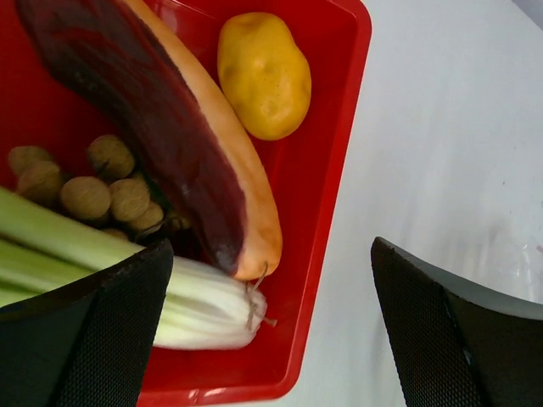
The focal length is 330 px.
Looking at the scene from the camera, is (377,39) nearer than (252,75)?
No

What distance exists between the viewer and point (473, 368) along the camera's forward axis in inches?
2.87

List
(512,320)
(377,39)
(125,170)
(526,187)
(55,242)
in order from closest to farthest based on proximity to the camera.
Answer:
(512,320)
(55,242)
(125,170)
(377,39)
(526,187)

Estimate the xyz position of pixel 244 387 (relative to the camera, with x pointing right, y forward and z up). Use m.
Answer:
(-0.020, 0.227, -0.131)

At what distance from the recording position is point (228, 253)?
229 mm

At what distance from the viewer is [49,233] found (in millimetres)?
159

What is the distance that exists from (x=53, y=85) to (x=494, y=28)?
1.679 ft

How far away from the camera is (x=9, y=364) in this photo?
0.192ft

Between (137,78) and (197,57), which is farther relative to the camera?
(197,57)

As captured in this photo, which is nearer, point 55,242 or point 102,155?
point 55,242

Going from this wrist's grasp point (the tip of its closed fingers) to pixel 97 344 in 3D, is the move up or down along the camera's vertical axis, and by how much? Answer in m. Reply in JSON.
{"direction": "down", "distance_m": 0.021}

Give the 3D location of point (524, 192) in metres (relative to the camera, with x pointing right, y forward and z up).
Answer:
(0.384, 0.497, 0.011)

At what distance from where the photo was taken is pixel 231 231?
0.229 metres

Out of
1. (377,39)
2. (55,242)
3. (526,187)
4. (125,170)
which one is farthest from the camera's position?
(526,187)

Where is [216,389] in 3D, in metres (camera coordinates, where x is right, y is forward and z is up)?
(-0.039, 0.220, -0.129)

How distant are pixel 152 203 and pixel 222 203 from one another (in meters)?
0.045

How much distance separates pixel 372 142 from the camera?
356 mm

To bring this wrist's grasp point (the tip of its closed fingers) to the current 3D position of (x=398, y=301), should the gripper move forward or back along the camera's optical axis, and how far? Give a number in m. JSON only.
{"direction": "back", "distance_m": 0.032}

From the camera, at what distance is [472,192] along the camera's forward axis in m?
0.440

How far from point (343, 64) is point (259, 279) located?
0.171 metres

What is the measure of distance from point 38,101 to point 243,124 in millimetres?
136

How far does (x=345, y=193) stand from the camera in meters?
0.346

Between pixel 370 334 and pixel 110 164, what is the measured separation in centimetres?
32.9

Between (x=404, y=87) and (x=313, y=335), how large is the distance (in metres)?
0.290

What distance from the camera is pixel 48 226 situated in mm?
159

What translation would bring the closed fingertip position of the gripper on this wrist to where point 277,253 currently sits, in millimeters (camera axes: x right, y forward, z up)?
(4, 100, -23)

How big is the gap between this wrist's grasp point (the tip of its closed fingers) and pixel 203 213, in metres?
0.086
